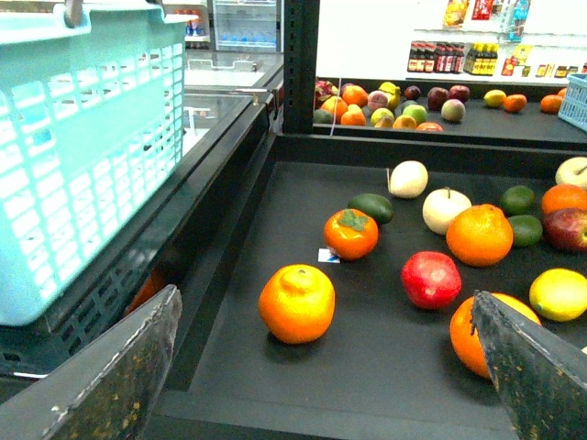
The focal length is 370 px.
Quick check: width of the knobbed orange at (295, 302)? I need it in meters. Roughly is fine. 0.10 m
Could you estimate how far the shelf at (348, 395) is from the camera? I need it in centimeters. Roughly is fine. 42 cm
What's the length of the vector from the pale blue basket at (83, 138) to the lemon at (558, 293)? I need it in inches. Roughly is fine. 23 in
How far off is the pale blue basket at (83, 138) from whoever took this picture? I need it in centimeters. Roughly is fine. 28 cm
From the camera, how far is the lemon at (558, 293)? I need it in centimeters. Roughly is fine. 50 cm
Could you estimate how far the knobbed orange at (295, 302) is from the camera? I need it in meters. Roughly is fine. 0.45 m
